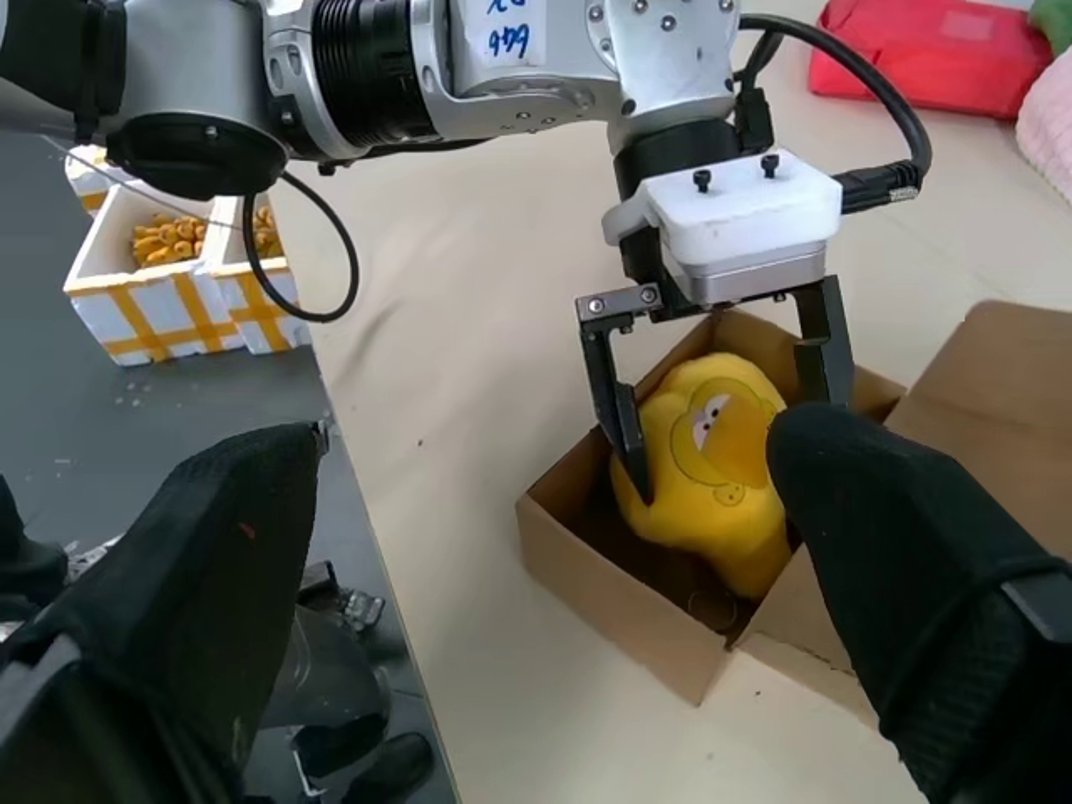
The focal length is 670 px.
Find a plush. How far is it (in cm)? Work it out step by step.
Location: (712, 444)
Endpoints: (675, 546), (773, 386)
Apparent size = sqrt((773 - 675)^2 + (546 - 386)^2) = 188 px
Real size: about 7.7 cm
Distance from the camera = focal length * real size / apparent size = 670 * 7.7 / 188 = 27.4 cm
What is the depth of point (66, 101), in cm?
23.2
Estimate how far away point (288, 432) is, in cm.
8.8
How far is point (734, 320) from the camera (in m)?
0.304
